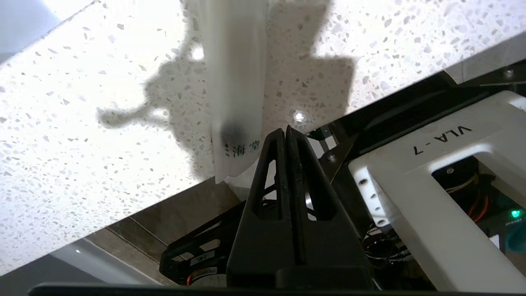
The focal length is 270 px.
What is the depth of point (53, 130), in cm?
16.8
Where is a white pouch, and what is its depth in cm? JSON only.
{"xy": [232, 19], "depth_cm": 13.5}
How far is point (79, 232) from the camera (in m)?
0.228
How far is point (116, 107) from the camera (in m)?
0.164
